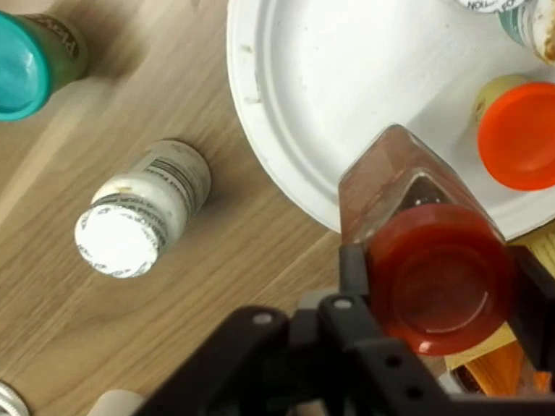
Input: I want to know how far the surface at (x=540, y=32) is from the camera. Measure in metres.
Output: 0.191 m.
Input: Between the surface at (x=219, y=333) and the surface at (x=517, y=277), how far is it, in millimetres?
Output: 87 mm.
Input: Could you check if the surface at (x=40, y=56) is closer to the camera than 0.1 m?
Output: No.
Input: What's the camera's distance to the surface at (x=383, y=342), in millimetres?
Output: 101 mm.
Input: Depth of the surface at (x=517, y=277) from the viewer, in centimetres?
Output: 14.5 cm.
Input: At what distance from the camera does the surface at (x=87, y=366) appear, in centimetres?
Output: 41.3 cm.
